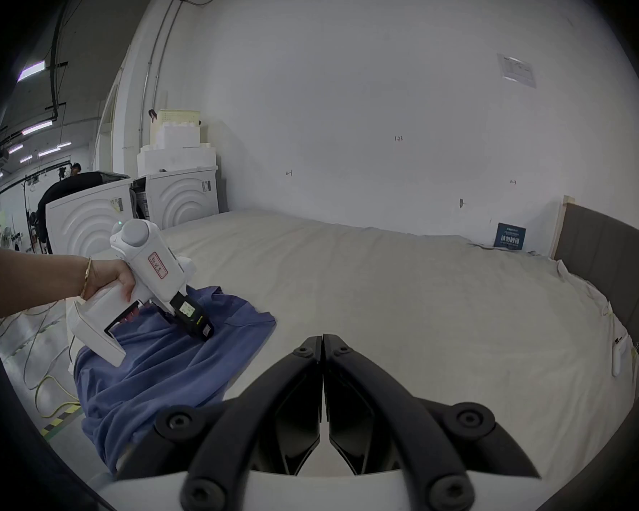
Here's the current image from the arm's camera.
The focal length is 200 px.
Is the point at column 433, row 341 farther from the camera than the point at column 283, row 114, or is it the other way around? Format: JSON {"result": "point at column 283, row 114"}
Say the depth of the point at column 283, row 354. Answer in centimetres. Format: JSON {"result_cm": 29.8}
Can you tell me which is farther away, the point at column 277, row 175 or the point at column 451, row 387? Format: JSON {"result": "point at column 277, row 175"}
